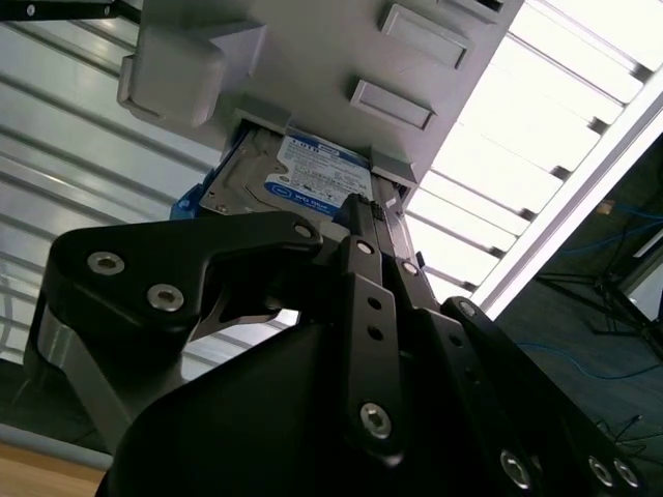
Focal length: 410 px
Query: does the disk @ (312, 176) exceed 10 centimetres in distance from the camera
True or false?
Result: True
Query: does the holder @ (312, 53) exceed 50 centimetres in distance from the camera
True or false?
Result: False
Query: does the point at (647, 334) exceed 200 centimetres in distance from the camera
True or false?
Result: False
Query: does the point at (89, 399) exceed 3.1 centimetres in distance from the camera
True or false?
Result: True
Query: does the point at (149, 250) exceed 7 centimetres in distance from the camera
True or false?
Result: True
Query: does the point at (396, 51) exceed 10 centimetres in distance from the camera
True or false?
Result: True
